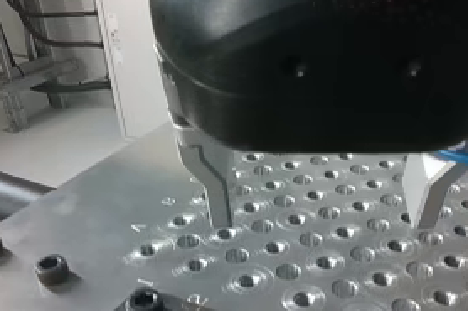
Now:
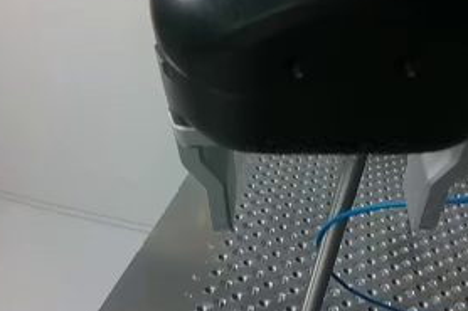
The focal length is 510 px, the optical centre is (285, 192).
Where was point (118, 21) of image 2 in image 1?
out of view
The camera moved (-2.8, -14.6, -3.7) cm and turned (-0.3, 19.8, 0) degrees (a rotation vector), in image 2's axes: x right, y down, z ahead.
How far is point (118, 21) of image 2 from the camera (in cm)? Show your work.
Same point in image 1: out of view, so can't triangulate
Estimated depth ≈ 118.5 cm
